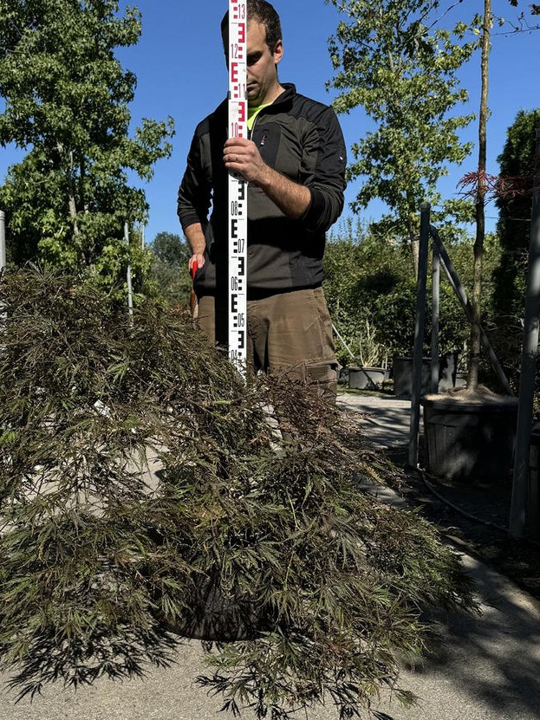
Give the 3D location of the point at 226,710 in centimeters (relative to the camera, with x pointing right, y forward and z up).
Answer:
(-14, 225, -114)

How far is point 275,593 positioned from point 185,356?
0.83m

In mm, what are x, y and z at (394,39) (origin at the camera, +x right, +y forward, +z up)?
(2714, 17098, 7052)

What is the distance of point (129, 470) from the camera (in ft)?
7.51

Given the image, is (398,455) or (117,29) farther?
(117,29)

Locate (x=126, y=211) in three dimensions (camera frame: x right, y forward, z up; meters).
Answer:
(-4.10, 20.85, 4.19)

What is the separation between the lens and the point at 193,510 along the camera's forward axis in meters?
2.18

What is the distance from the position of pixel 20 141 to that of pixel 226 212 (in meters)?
19.1

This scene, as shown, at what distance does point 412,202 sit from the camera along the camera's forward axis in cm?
1612

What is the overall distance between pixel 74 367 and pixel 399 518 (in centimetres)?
121

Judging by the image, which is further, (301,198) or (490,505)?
(490,505)

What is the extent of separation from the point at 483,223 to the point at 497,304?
13.4 feet

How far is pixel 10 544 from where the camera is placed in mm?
2142

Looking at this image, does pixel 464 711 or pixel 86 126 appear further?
pixel 86 126

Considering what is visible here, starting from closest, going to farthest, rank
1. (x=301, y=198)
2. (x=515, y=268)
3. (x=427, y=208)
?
(x=301, y=198) < (x=427, y=208) < (x=515, y=268)

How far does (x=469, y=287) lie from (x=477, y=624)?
13151mm

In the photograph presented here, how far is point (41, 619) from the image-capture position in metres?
2.05

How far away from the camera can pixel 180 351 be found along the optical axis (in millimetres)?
2430

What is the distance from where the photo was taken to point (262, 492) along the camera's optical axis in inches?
90.2

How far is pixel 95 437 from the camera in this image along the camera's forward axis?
87.6 inches

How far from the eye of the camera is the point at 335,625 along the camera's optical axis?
2191 mm

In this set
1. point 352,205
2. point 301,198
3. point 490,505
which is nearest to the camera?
point 301,198

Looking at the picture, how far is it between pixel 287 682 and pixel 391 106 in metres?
15.4
